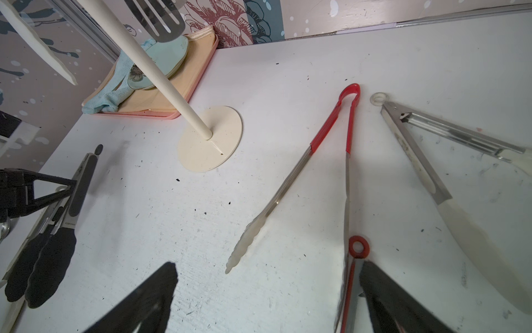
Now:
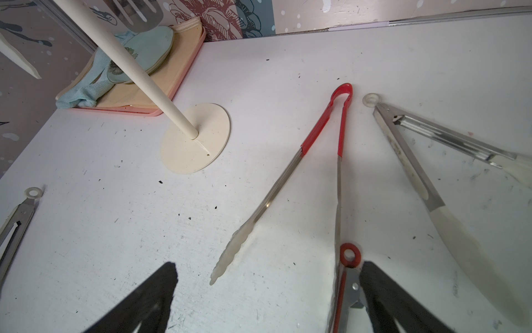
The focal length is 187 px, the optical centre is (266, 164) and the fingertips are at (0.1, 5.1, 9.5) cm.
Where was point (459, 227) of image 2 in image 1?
[467, 219]
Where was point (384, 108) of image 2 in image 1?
[391, 106]
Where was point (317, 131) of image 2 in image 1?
[325, 130]
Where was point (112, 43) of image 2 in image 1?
[137, 51]
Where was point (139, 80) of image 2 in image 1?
[160, 84]
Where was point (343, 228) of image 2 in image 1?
[352, 221]
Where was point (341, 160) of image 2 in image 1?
[349, 156]
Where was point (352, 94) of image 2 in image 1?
[359, 93]
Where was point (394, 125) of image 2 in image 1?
[402, 123]
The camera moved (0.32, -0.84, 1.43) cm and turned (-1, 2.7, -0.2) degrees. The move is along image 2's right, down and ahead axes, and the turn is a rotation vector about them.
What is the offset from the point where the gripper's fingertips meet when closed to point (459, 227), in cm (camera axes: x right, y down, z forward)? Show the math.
Same point in image 1: (467, 219)
Lens distortion: small
With the camera's turn undone = (467, 219) rotated by (1, -2.7, 0.2) degrees = (448, 214)
Disparity in y = 214 - 227 = -13 px
Pixels from centre = 214 - 164 = 50 px
Depth = (focal length * move down - pixels from centre * move ahead) / disparity = (187 * (-0.84) - 50 * 1.43) / (-13) = (-157.08 - 71.5) / (-13) = -228.58 / (-13) = 17.6 cm
Right of the camera ≈ 18.2 cm
Down from the camera ≈ 5.5 cm
Offset = (right, down, depth) - fingertips = (18.2, 5.5, 17.6) - (0.1, 5.1, 9.5) = (18.1, 0.4, 8.1) cm
If I closed now, would that point be between the fingertips? no
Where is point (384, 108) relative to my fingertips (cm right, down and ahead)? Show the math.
Same point in image 1: (391, 106)
Lens distortion: small
With the camera's turn undone = (391, 106) rotated by (1, -2.7, 0.2) degrees = (379, 105)
Disparity in x = 379 - 384 = -5 px, too small to triangulate
Depth by eye ≈ 24.7 cm
Right of the camera ≈ 15.6 cm
Down from the camera ≈ -6.9 cm
Offset = (right, down, depth) - fingertips = (15.6, -6.9, 24.7) - (0.1, 5.1, 9.5) = (15.5, -12.0, 15.2) cm
If I closed now, would that point be between the fingertips? no
